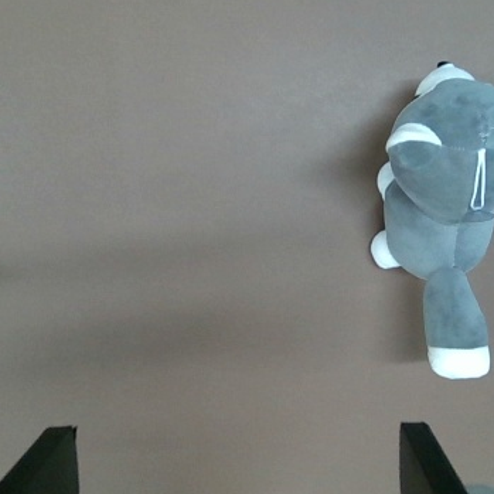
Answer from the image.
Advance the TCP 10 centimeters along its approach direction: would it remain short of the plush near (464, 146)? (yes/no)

Yes

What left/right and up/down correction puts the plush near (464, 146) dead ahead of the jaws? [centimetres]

Right 15.5 centimeters; up 9.6 centimeters

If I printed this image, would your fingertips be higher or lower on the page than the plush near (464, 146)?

Lower

